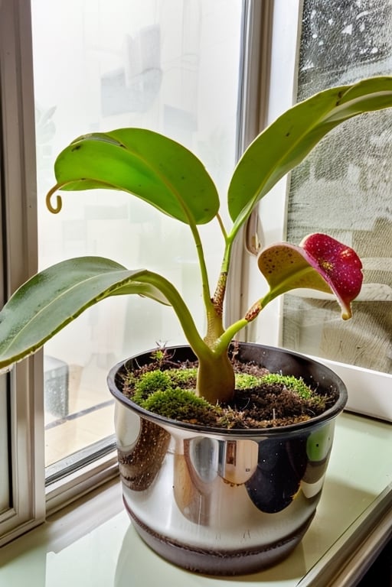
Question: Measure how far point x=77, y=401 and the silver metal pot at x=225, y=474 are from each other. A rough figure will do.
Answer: 7 inches

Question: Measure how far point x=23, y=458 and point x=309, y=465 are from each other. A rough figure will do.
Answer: 7 inches

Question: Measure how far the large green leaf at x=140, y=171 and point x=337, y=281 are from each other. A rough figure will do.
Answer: 6 inches

